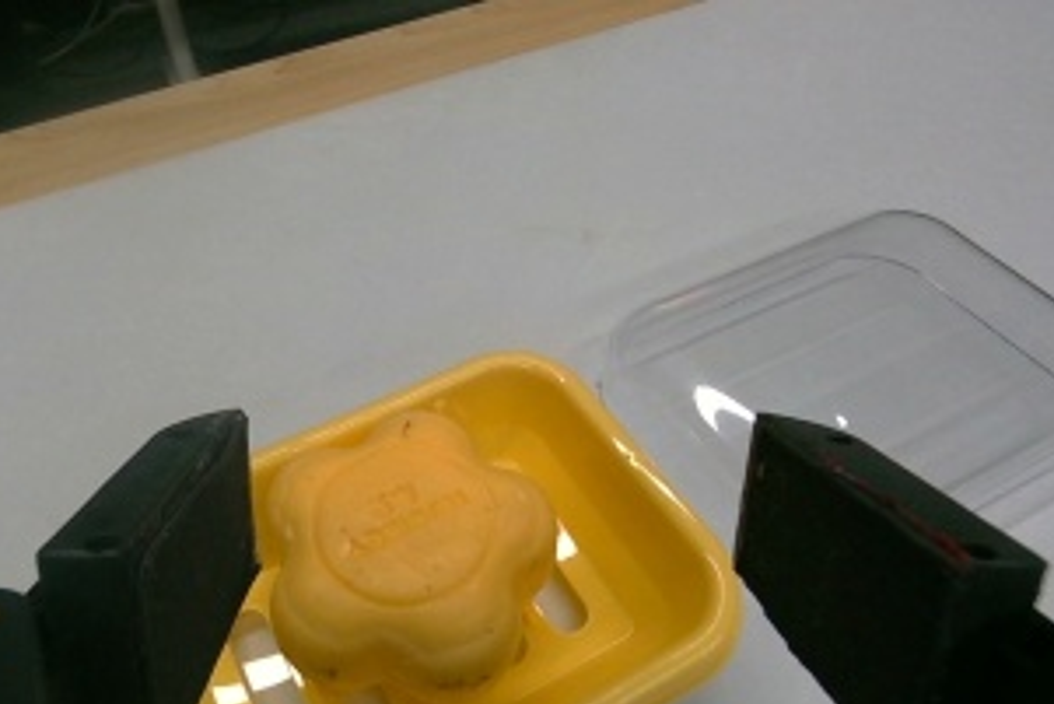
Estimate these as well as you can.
Input: Can you tell me whether the lid @ [880, 337] or the yellow flower-shaped soap is closer to the camera? Use a full sentence.
Output: Between the yellow flower-shaped soap and the lid @ [880, 337], the nearer to the camera turns out to be the yellow flower-shaped soap.
Input: I'd like to know the width of the yellow flower-shaped soap. I need it in inches. Use a full sentence.
Output: A gripper closing on the yellow flower-shaped soap needs an opening of about 2 in.
Input: Any idea how far the yellow flower-shaped soap @ [414, 527] is from the lid @ [880, 337] (inches)? Reply in plain English.
Output: Straight-line distance, the yellow flower-shaped soap @ [414, 527] to the lid @ [880, 337]: 7 in.
